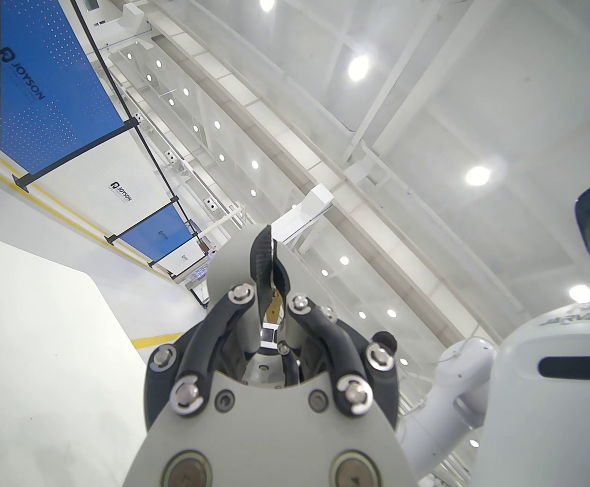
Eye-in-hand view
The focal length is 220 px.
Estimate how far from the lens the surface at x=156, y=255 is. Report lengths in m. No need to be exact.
4.26
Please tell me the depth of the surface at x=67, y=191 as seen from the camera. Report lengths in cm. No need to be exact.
213
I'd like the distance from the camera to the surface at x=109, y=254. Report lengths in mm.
2682
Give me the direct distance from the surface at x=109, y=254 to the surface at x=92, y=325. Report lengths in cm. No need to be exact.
281
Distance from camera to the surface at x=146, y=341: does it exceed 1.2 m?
Yes.
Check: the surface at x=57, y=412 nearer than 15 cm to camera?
No.
